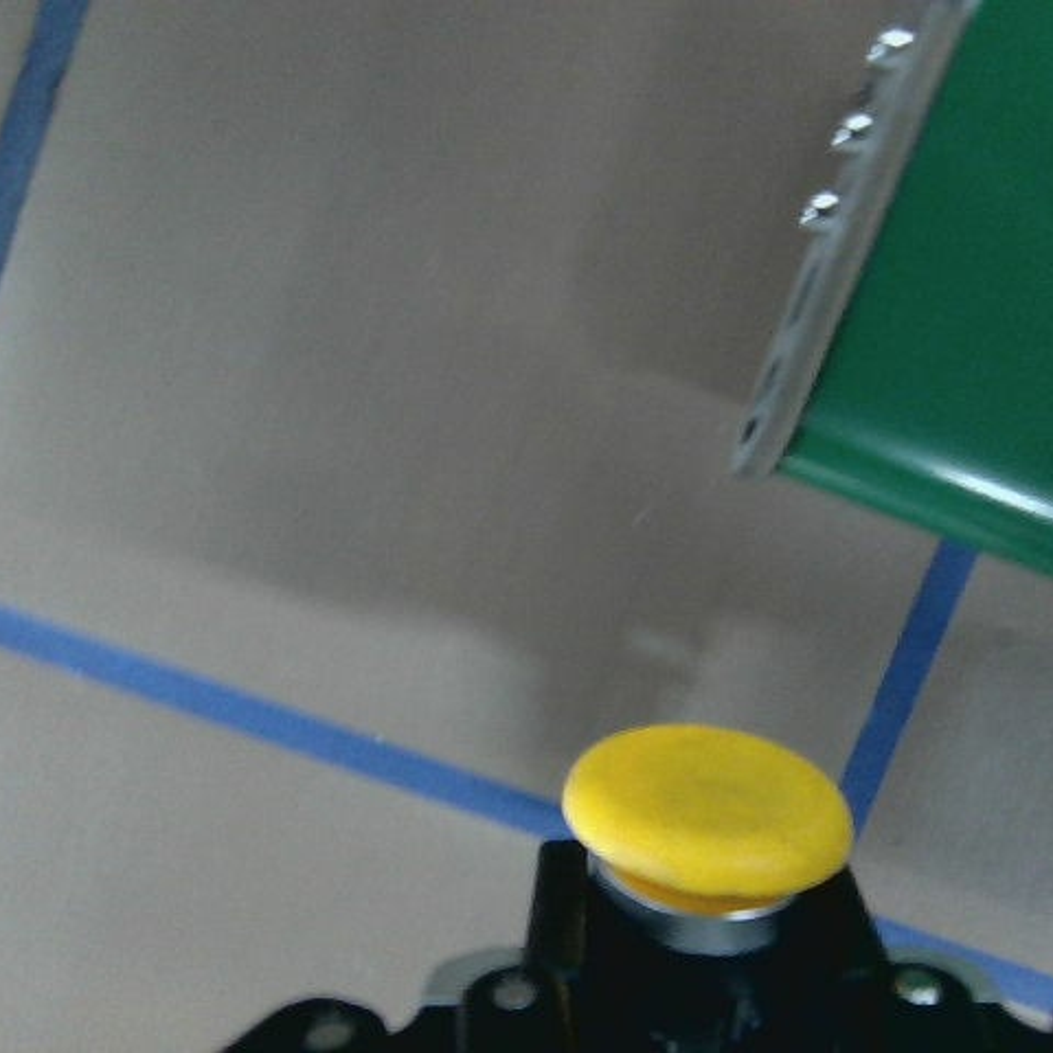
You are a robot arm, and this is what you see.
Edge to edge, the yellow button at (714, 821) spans 4.0 centimetres.
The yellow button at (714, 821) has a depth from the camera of 13.7 centimetres.
